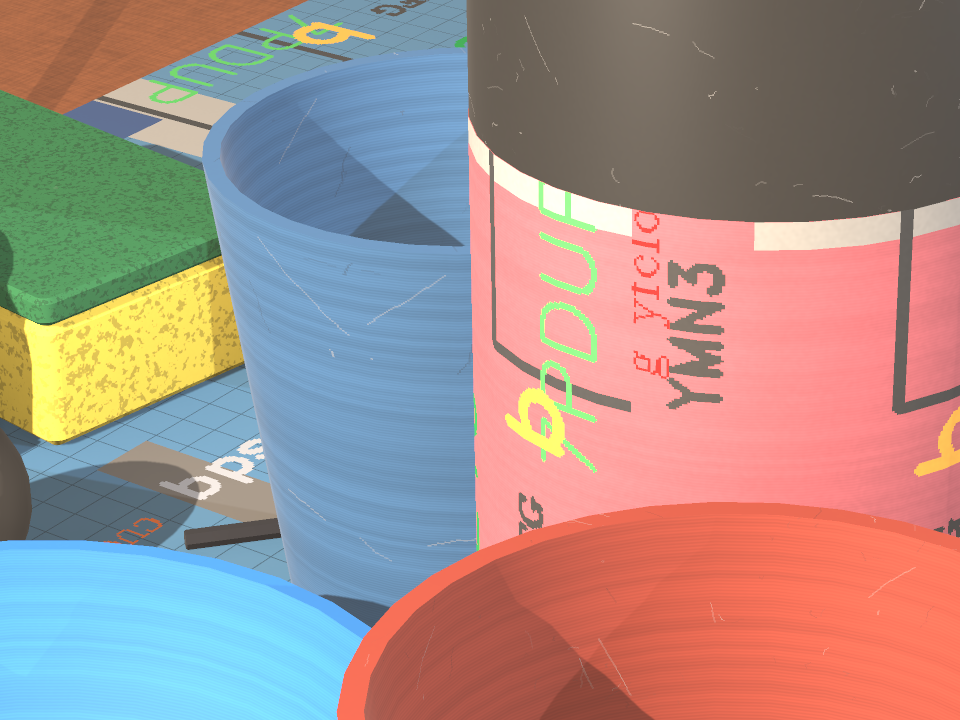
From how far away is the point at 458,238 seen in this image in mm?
581

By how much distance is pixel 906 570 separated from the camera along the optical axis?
1.252 feet

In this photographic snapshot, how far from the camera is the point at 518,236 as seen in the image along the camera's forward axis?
1.300 feet

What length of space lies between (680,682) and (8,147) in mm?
349

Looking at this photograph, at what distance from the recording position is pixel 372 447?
1.699ft

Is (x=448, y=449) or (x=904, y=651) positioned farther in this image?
(x=448, y=449)

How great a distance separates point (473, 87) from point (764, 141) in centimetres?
4.6

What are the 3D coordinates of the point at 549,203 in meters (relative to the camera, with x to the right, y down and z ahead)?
(0.009, -0.019, 0.389)

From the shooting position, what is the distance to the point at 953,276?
387 mm

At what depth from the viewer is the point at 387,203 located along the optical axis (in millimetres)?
576

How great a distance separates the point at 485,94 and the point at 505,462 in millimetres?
50

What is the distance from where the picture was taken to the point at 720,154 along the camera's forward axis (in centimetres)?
37.4

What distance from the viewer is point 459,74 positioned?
0.57 meters

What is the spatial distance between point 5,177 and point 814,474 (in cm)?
33.5

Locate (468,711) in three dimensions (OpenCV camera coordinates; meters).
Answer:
(-0.001, 0.042, 0.379)

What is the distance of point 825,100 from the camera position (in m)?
0.37

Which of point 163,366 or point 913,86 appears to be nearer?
point 913,86

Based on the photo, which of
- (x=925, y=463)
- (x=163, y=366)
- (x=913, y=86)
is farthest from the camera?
(x=163, y=366)

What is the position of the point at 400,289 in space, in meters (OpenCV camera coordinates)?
(-0.013, -0.011, 0.498)

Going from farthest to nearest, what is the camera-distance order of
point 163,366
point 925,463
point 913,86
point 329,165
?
point 163,366 → point 329,165 → point 925,463 → point 913,86

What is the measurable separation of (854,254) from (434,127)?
0.669ft

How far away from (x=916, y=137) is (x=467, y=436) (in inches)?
5.99
